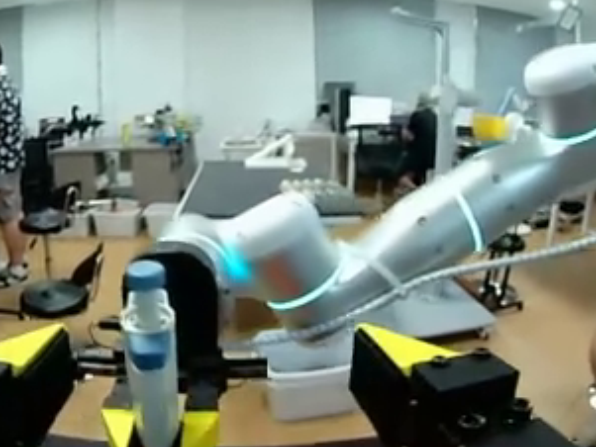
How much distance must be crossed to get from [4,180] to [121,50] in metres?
2.639

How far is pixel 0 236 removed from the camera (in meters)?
2.827

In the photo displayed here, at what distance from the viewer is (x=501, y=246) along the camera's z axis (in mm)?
2292

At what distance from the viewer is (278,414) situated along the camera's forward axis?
1.429 m

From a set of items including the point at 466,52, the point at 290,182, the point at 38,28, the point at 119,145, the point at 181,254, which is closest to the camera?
the point at 181,254

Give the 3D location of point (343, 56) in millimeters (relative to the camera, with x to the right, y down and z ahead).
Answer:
(622, -2023, 4887)

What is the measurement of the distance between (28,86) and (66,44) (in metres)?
0.736

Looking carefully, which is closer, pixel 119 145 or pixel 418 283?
pixel 418 283

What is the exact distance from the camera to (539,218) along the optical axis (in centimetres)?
380.4

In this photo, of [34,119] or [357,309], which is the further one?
[34,119]

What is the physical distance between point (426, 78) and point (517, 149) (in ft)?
17.184

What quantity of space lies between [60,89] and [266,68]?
2574 mm

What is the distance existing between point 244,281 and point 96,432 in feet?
4.388

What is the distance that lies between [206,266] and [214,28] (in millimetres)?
4845

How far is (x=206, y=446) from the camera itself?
0.209m

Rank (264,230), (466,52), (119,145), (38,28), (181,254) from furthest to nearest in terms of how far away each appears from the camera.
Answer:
(466,52), (38,28), (119,145), (264,230), (181,254)

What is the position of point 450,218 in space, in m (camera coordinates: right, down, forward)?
(0.165, -0.002, 0.434)

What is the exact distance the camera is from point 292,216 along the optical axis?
427 mm

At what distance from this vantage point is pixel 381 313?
2141 mm

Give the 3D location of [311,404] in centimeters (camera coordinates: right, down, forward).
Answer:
(7.5, 66.4, 145.0)

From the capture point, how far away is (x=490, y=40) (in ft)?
16.757

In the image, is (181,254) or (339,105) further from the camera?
(339,105)

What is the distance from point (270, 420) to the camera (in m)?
1.505
